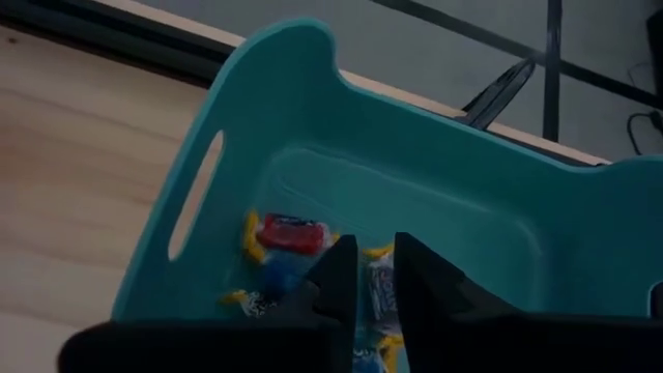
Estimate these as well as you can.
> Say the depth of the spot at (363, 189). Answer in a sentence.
Seen from the camera, the spot at (363, 189) lies at a depth of 18.9 centimeters.
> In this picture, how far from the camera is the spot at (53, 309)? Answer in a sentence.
The range from the camera to the spot at (53, 309) is 14.9 centimeters.
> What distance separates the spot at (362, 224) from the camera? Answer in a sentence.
The z-distance from the camera to the spot at (362, 224) is 18.3 centimeters.
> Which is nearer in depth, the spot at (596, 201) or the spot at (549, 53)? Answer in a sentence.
The spot at (596, 201) and the spot at (549, 53) differ in depth, and the closer of them is the spot at (596, 201).
